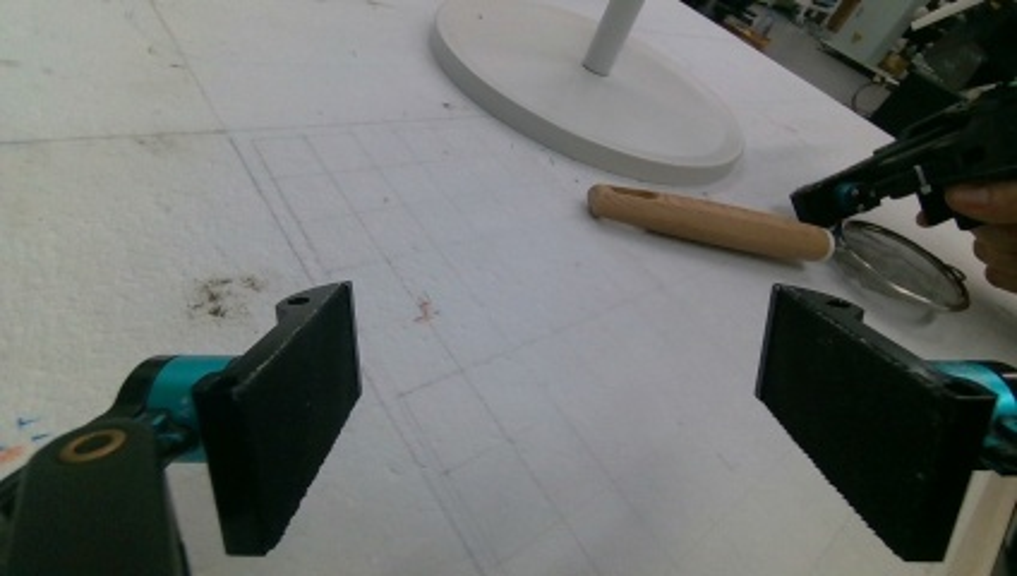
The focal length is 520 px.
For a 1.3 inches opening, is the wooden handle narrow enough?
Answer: Yes
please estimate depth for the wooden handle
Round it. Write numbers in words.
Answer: Nine inches
